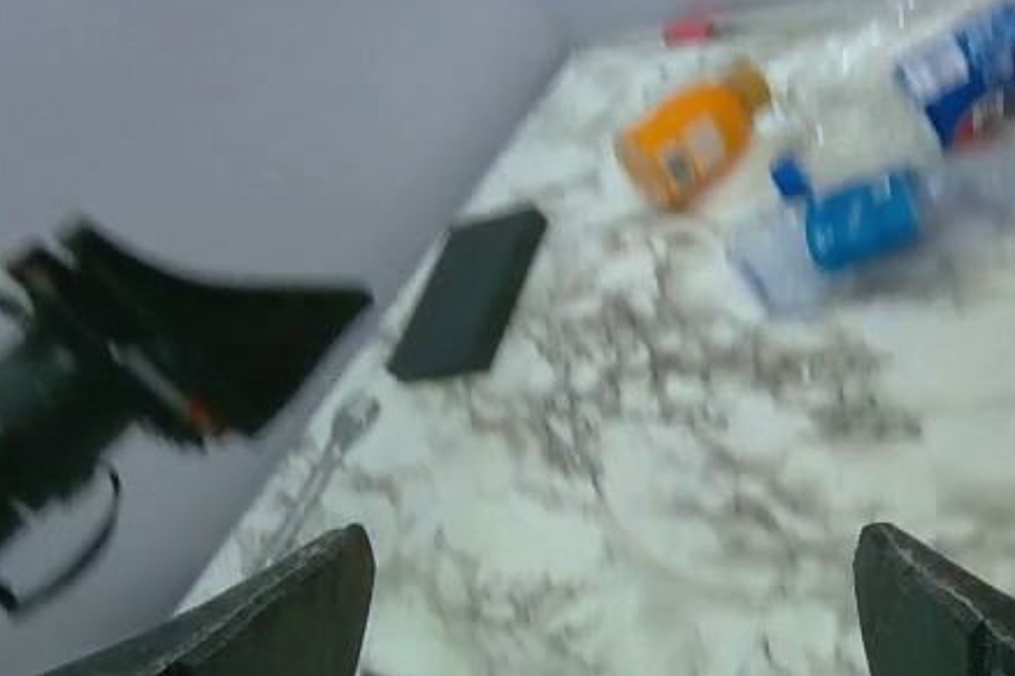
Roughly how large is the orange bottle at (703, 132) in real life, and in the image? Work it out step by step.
Actual size ~ 12.1 cm
Edges: (634, 182), (767, 87)
Size in pixels = sqrt((767 - 634)**2 + (182 - 87)**2) = 163 px
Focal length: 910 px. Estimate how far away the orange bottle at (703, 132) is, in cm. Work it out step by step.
Distance = focal length * actual size / size in pixels = 910 * 12.1 / 163 = 67.6 cm
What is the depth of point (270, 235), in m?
0.803
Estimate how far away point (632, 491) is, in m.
0.560
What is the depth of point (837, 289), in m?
0.560
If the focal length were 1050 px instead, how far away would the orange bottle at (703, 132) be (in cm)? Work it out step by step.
Distance = focal length * actual size / size in pixels = 1050 * 12.1 / 163 = 77.9 cm
